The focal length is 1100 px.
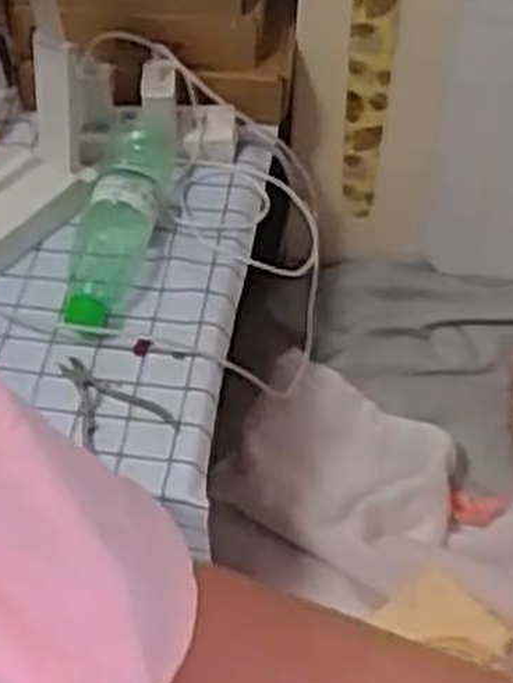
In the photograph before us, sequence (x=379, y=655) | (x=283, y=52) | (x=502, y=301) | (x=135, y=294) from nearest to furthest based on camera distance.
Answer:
1. (x=379, y=655)
2. (x=135, y=294)
3. (x=283, y=52)
4. (x=502, y=301)

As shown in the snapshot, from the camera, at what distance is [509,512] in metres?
1.038

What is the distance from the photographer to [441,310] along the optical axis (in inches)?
45.99

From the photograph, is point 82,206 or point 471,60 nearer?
point 82,206

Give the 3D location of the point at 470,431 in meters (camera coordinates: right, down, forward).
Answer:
(0.209, 0.089, 1.108)

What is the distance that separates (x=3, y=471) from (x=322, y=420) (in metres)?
0.838

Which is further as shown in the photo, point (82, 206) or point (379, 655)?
point (82, 206)

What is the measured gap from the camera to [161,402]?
831 mm

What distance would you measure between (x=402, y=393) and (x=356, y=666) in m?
0.718

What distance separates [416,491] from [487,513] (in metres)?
0.085

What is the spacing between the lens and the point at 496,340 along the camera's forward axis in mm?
1157

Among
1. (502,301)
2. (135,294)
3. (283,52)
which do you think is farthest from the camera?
(502,301)

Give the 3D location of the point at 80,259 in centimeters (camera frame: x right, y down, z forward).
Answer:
(-14.6, -6.8, 90.7)

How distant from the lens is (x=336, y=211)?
1.159 meters

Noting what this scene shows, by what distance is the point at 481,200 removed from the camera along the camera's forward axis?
4.456ft

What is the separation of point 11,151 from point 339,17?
0.523 m

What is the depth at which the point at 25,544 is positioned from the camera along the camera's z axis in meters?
0.261

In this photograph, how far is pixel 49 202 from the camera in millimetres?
937

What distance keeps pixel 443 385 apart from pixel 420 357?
0.039 m

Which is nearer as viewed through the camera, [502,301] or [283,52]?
[283,52]

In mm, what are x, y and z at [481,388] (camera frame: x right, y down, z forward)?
(225, 47, 1137)

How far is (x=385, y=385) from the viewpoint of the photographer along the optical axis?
1.127 meters

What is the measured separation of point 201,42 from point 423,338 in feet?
1.268
